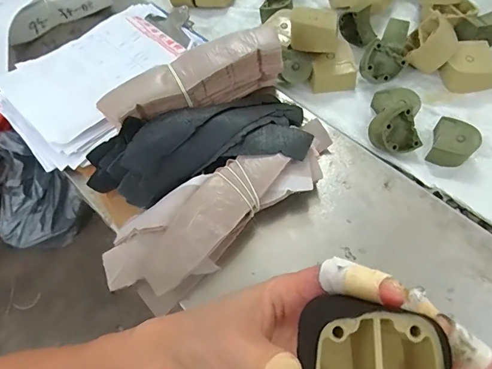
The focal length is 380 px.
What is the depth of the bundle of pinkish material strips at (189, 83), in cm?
38.7
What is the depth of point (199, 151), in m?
0.34
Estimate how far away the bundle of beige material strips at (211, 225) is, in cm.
34.5
